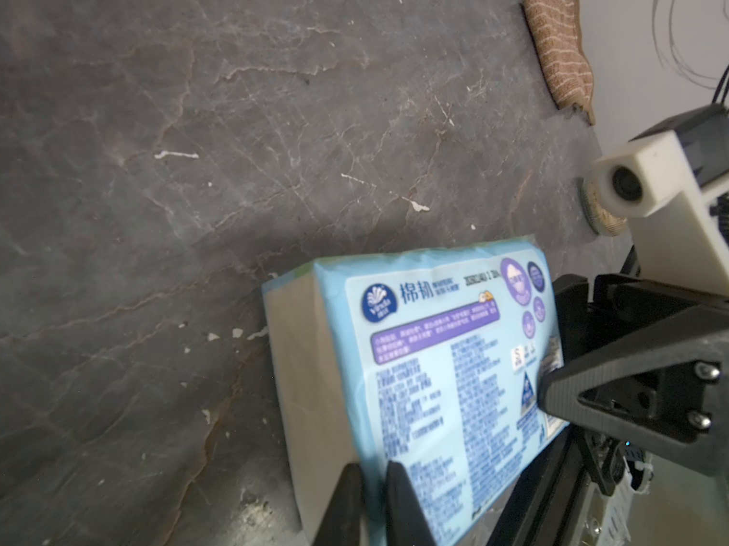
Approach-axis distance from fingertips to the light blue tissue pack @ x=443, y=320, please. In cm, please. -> 3.6 cm ahead.
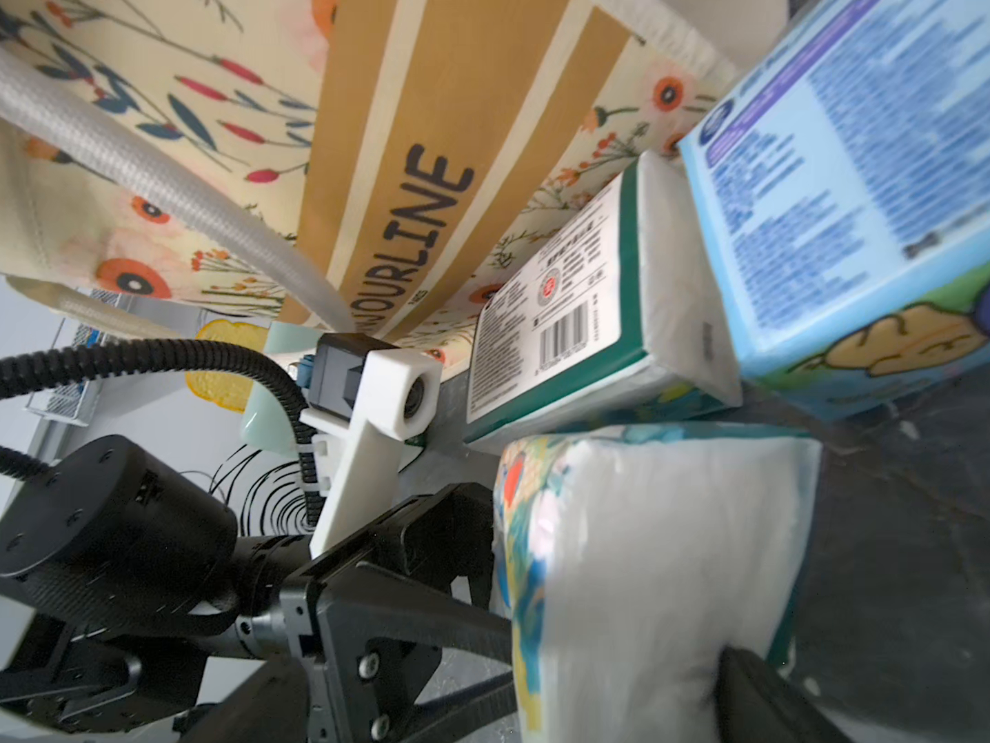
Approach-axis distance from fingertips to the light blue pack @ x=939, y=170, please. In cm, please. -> 4.1 cm ahead.
